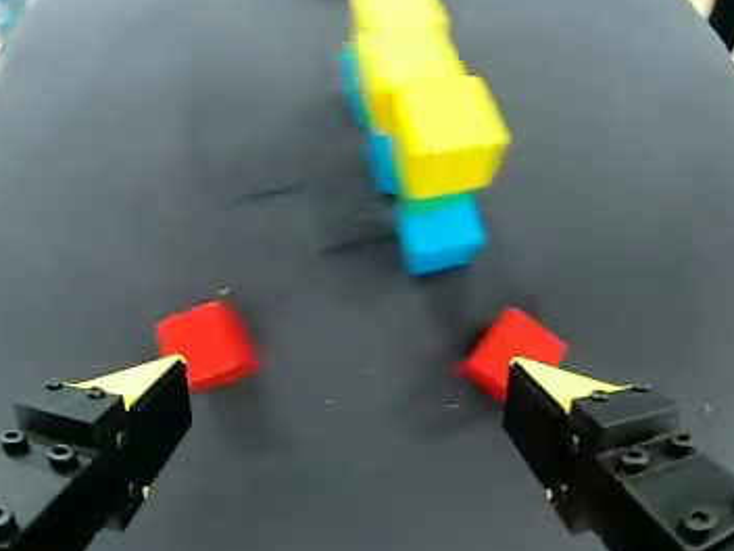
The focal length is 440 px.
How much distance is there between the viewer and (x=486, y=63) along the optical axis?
25.6 cm

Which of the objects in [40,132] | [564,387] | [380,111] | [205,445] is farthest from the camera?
[40,132]

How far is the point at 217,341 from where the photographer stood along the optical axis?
17.5cm

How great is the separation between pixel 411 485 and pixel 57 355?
0.195 m

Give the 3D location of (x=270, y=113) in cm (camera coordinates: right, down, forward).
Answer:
(-5.8, -9.5, 24.4)

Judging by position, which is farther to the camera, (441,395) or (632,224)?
(632,224)

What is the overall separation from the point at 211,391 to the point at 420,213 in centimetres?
12.7

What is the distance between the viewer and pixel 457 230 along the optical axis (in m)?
0.187

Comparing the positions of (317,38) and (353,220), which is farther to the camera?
(317,38)

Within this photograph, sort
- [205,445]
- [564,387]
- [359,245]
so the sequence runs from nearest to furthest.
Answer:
[564,387], [205,445], [359,245]

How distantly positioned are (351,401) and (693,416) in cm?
19.0

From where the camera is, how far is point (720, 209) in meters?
0.223

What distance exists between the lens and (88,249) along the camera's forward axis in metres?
0.217

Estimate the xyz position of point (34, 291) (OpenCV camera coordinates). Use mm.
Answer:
(-197, 18, 208)

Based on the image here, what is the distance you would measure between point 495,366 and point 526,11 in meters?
0.263

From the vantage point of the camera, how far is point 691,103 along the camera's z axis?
0.820 feet

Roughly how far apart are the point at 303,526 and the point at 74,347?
150mm

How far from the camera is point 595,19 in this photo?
0.273 metres

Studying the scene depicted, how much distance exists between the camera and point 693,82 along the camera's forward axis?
25.6cm

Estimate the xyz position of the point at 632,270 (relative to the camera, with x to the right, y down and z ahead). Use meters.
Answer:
(0.148, 0.003, 0.213)

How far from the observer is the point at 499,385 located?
0.171m

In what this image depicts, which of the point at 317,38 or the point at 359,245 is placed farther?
the point at 317,38

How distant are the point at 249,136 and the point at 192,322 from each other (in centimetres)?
11.9
